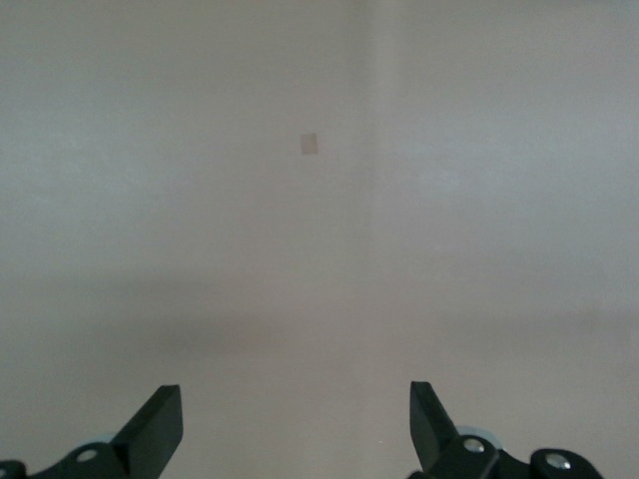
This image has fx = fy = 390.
### Check if the surface at x=400, y=436 is closer to camera than the surface at x=550, y=465.
No.

### distance camera the surface at x=67, y=425
[cm] A rough figure will do. Write numbers in words.
Fifty-nine centimetres.

### What's the distance from my viewpoint to the surface at x=551, y=68? [cm] A rough figure will do. Write numbers in words.
Fifty-seven centimetres.

### Report the point-to-point distance between the surface at x=382, y=452 and the surface at x=67, y=425. [cm] A rough figure will do. Write numbers in words.
Forty-nine centimetres.

### Estimate how far from the lens the surface at x=382, y=452 is. [cm] A rough figure will do. Write numbers in words.
Sixty-one centimetres.

### Along the viewing direction, how far away is the surface at x=94, y=291? [cm] A rough figure will do. Write numbers in words.
Fifty-seven centimetres.

